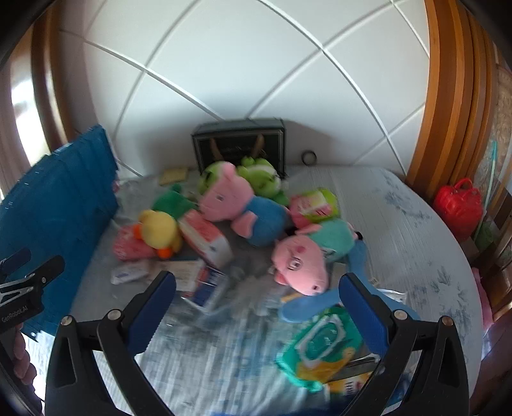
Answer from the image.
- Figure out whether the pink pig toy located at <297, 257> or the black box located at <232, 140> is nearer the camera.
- the pink pig toy
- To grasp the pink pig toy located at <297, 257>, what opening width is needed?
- 8.7cm
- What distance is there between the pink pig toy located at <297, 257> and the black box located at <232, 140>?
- 38.4cm
